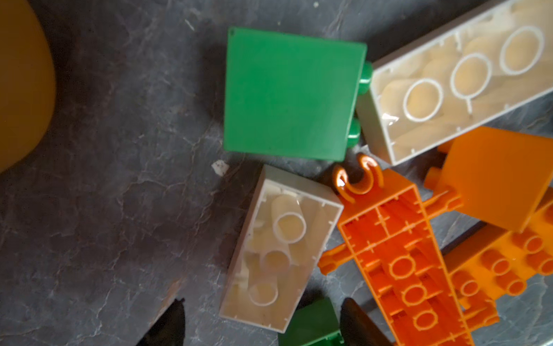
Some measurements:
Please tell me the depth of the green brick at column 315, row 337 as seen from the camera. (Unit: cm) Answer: 11.2 centimetres
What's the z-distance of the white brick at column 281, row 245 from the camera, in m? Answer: 0.095 metres
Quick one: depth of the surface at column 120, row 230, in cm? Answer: 11.1 centimetres
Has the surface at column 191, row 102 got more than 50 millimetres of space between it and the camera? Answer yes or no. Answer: Yes
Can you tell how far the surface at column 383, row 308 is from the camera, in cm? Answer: 10.7 centimetres
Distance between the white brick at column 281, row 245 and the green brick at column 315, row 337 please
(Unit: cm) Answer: 5.1 centimetres
